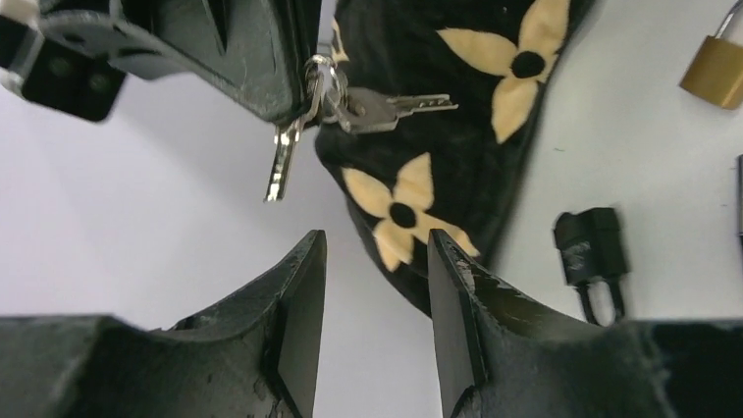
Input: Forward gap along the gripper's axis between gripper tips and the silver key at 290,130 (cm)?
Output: 1.1
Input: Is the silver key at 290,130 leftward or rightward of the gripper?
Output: left
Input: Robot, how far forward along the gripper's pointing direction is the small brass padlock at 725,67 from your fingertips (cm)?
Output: 11.2
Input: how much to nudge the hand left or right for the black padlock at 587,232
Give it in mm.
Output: right by 150
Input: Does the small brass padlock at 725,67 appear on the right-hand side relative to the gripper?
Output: yes
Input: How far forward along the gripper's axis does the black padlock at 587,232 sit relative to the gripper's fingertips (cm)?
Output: 8.6
